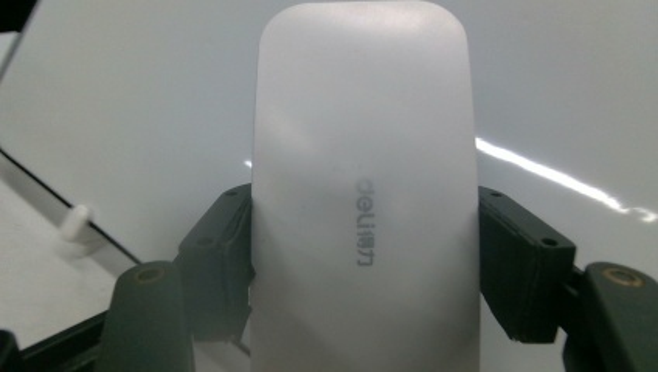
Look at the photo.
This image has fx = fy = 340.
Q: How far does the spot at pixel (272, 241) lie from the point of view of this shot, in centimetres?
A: 8.4 centimetres
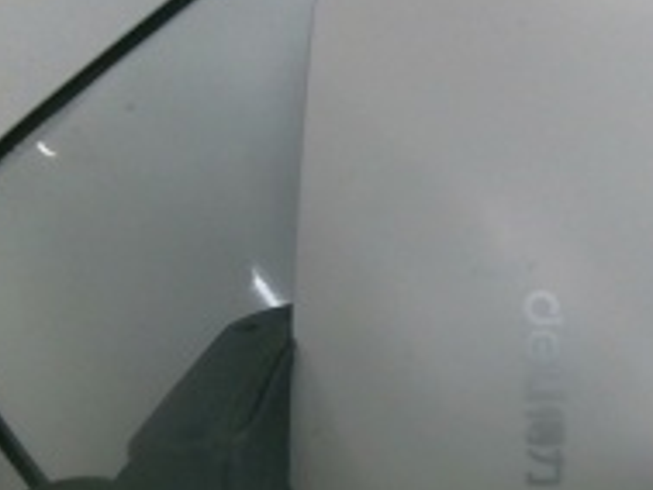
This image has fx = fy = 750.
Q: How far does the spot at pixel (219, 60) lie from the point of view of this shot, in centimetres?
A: 13.7 centimetres
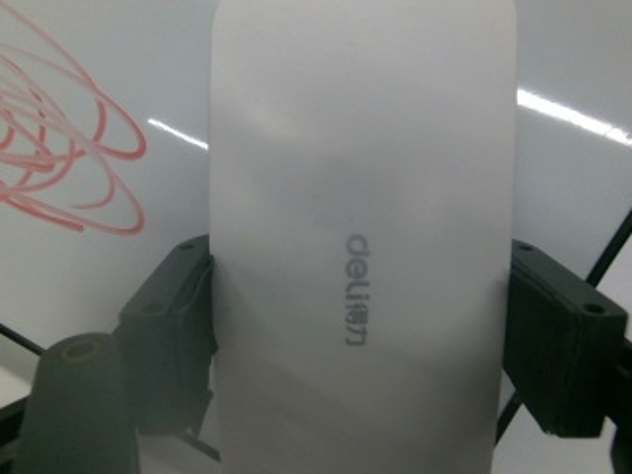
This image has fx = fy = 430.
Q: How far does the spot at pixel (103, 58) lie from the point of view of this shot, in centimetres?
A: 12.3 centimetres
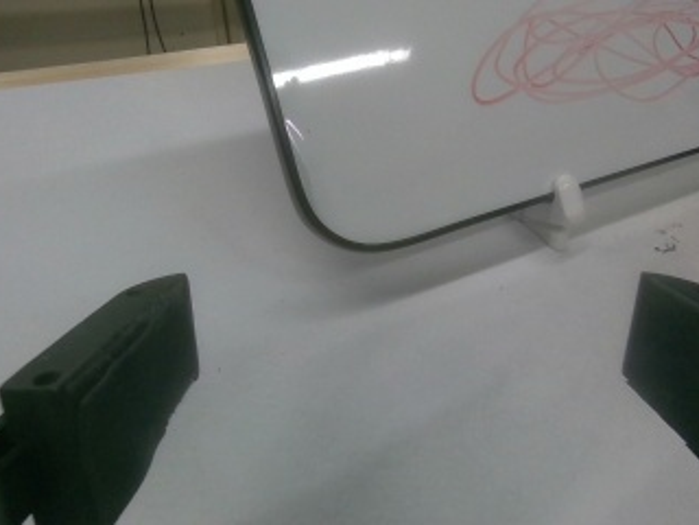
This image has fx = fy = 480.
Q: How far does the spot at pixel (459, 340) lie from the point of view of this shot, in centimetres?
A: 18.7 centimetres
